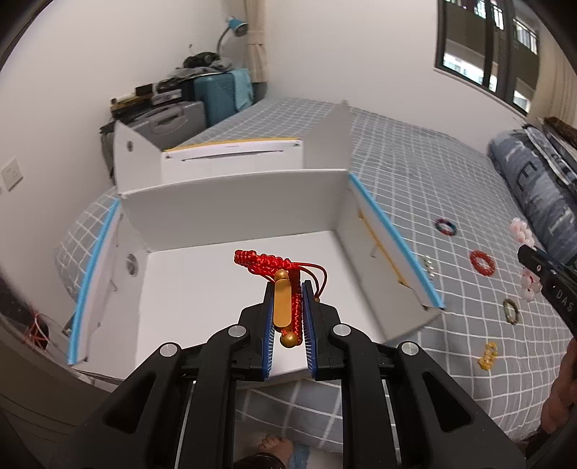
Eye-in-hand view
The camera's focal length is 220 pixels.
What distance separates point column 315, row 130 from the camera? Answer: Estimated at 43.3 centimeters.
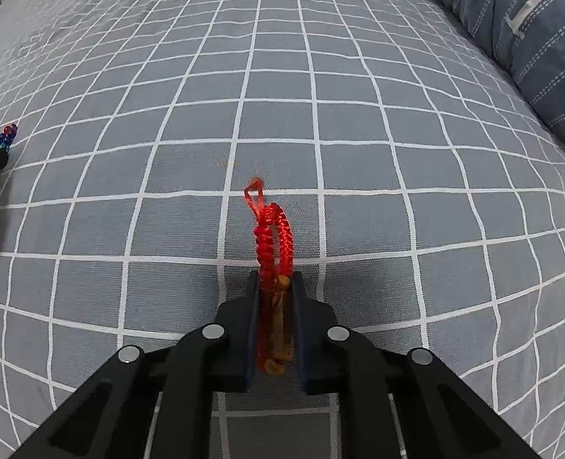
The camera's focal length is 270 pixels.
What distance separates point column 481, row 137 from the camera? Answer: Estimated at 16.8 centimeters.
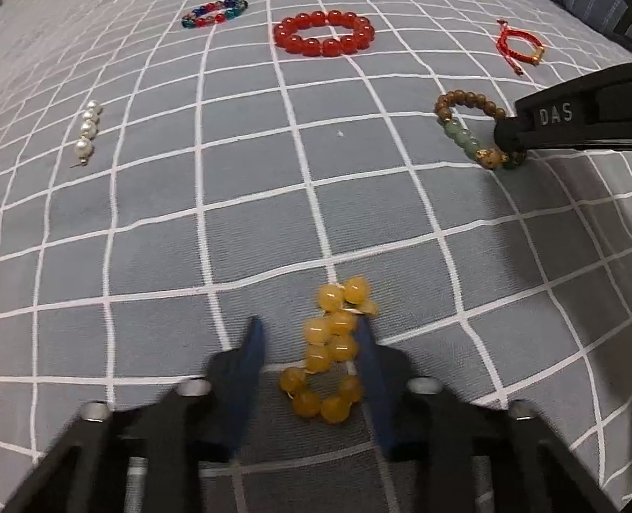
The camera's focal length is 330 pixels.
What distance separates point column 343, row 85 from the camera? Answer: Estimated at 17.8 centimeters.
